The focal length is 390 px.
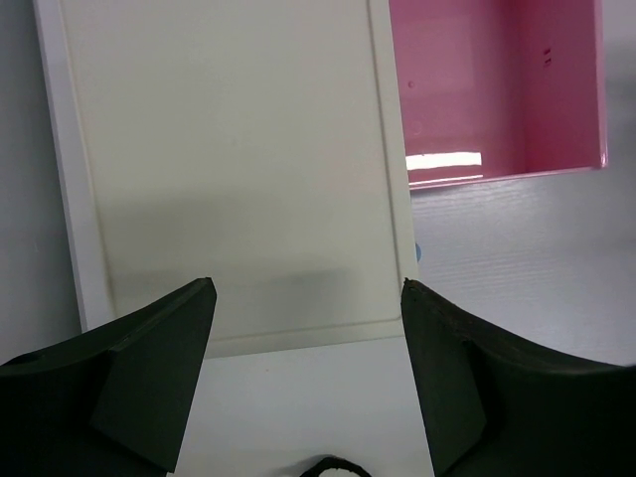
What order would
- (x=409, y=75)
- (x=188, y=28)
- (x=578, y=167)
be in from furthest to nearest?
(x=409, y=75) → (x=578, y=167) → (x=188, y=28)

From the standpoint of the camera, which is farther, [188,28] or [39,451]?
[188,28]

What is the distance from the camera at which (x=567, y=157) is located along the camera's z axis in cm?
23.7

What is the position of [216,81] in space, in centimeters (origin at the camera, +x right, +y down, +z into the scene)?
(-5.6, -8.3, 20.4)

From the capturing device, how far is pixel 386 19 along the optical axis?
0.654 ft

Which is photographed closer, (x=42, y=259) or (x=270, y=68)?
(x=270, y=68)

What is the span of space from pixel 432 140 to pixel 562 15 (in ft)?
0.333

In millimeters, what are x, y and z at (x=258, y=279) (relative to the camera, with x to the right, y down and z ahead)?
(-34, 22, 213)

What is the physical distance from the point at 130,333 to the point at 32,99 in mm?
394

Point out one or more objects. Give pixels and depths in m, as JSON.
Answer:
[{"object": "white cabinet", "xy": [238, 149], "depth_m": 0.207}, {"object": "pink drawer-box", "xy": [497, 88], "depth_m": 0.277}]

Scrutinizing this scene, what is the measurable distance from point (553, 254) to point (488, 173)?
14.2 centimetres

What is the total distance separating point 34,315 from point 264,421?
25.3 cm

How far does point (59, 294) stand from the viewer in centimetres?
38.3

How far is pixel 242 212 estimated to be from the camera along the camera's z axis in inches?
8.27

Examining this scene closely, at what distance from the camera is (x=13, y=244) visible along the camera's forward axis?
1.245ft

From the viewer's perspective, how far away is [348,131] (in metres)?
0.206

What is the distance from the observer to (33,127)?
0.371 m

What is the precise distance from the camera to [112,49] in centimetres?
20.2
